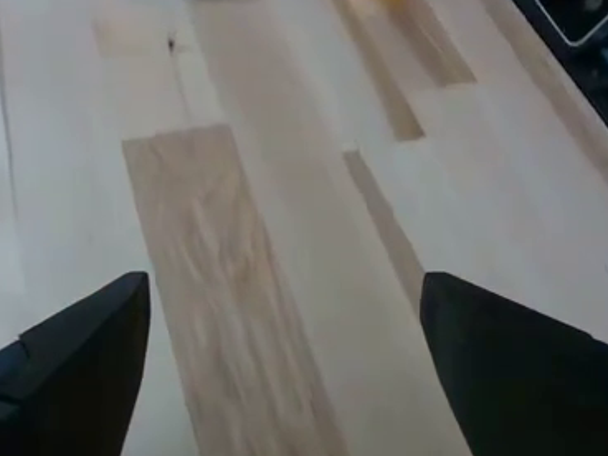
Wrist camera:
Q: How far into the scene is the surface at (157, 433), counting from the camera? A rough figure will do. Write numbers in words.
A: seven inches
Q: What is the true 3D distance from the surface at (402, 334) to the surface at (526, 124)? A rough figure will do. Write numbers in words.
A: five inches
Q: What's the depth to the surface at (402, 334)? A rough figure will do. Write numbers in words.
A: eight inches
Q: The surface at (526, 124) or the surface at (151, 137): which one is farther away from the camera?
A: the surface at (526, 124)
